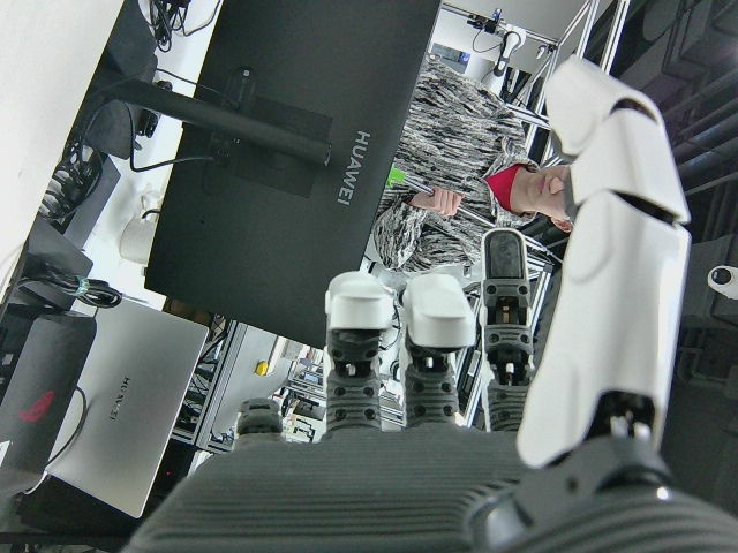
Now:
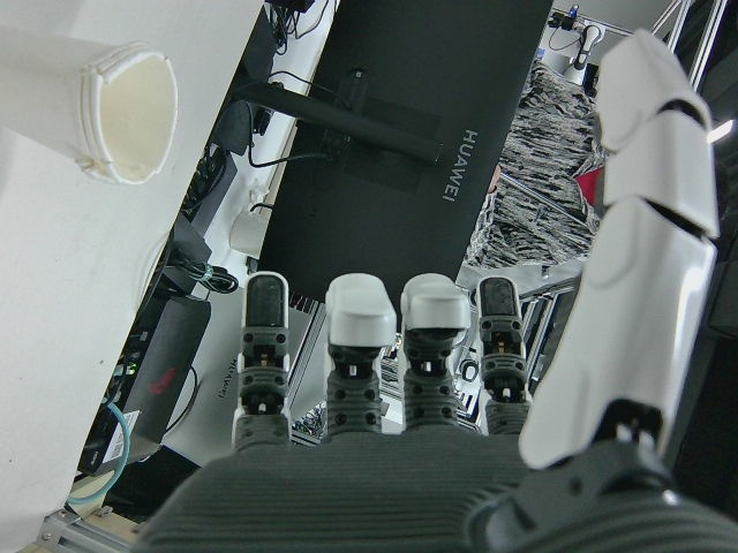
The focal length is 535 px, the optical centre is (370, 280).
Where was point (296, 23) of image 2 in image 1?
[184, 20]
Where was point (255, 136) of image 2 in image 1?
[141, 138]
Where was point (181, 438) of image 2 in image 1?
[70, 465]
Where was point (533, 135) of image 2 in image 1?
[444, 135]
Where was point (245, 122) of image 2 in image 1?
[126, 124]
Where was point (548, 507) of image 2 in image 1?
on the gripper
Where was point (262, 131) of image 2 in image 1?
[149, 134]
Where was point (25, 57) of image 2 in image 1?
out of view
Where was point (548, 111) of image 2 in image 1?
[456, 110]
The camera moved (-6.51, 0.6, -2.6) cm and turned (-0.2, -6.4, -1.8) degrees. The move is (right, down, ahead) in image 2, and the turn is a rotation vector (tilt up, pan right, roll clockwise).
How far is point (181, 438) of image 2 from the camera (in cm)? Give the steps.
In image 1: (70, 465)
Lens distortion: small
With the camera's turn undone = (70, 465) rotated by (0.2, 6.4, 1.8) degrees = (139, 445)
Shift in x = 139 − 181 = -42 px
Pixels from centre = 139 − 370 = -231 px
Depth = (focal length × move right − pixels from centre × move ahead) / shift = (535 × (-6.51) − (-231) × (-2.6)) / (-42) = (-3482.85 − 600.6) / (-42) = -4083.45 / (-42) = 97.2 cm
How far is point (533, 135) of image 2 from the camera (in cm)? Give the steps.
In image 1: (444, 135)
Lens distortion: small
With the camera's turn undone = (444, 135) rotated by (0.2, 6.4, 1.8) degrees = (511, 133)
Shift in x = 511 − 533 = -22 px
Pixels from centre = 511 − 370 = 141 px
Depth = (focal length × move right − pixels from centre × move ahead) / shift = (535 × (-6.51) − 141 × (-2.6)) / (-22) = (-3482.85 − (-366.6)) / (-22) = -3116.25 / (-22) = 141.6 cm
